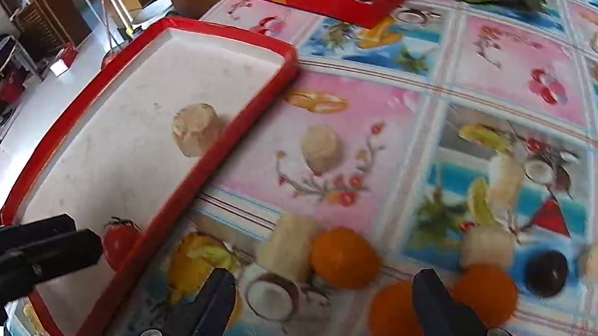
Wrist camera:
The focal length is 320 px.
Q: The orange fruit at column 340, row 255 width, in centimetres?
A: My estimate is 3.7 centimeters.
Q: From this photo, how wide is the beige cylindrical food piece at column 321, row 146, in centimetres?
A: 2.5 centimeters or so.
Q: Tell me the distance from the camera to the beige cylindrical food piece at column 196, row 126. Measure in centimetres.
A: Roughly 21.2 centimeters from the viewpoint.
